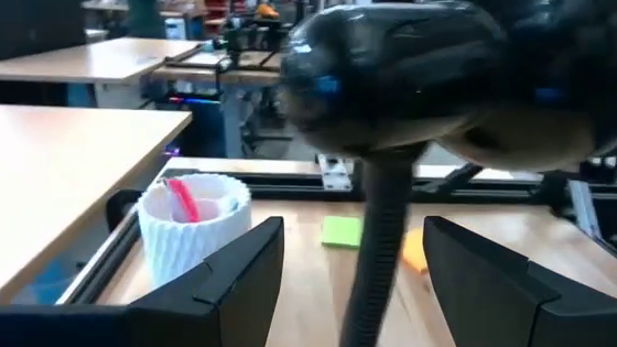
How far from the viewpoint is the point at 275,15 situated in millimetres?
2950

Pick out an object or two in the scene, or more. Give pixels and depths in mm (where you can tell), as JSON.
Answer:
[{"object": "green slip", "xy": [344, 230], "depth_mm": 554}, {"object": "gooseneck", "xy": [367, 256]}]

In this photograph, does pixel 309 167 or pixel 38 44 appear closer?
pixel 309 167

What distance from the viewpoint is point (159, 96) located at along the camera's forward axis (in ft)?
7.924

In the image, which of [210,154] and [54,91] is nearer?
[54,91]

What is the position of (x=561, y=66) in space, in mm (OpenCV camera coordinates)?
(92, -39, 124)

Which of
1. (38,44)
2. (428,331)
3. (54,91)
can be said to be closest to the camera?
(428,331)

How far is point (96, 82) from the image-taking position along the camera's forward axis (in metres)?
1.691

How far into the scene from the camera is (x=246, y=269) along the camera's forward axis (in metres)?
0.071

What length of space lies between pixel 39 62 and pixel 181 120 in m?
1.413

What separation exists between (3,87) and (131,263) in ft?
6.259

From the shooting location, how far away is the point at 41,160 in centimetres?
79.2

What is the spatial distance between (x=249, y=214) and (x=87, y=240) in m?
0.367

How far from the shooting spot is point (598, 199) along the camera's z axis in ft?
2.150

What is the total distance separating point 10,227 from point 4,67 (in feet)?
5.549

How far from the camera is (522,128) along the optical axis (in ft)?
0.433

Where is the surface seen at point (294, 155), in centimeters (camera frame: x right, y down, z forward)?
(-10.3, -13.8, 278.0)

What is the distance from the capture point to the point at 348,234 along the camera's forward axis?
54.7 cm
